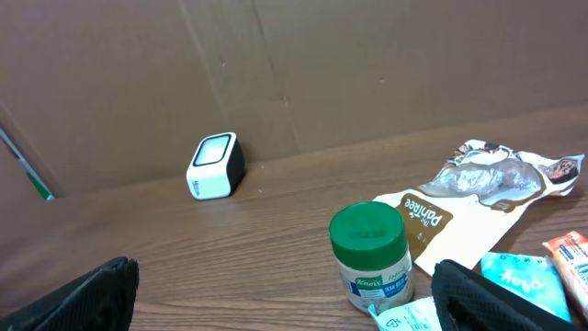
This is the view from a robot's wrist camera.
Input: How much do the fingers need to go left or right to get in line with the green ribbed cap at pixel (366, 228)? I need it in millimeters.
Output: It comes to 63 mm to the right.
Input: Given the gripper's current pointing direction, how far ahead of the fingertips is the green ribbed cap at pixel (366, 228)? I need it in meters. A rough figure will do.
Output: That'd be 0.14 m.
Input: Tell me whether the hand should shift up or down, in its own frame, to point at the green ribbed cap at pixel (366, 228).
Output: It's down in the gripper's frame.
